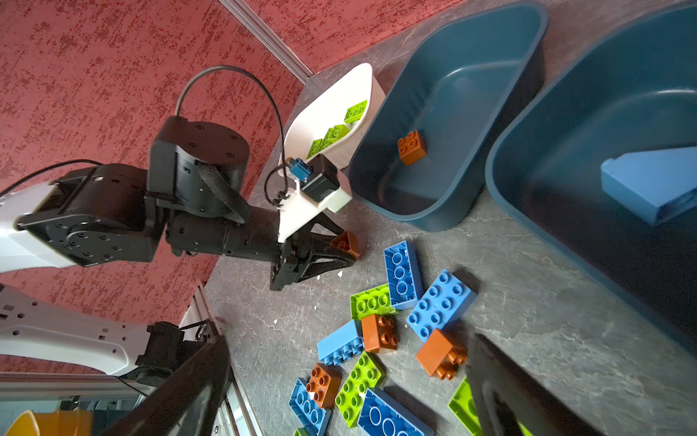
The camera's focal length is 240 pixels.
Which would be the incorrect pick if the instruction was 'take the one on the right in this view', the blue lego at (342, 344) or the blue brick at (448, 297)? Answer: the blue lego
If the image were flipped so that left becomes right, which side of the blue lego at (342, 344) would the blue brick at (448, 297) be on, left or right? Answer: left
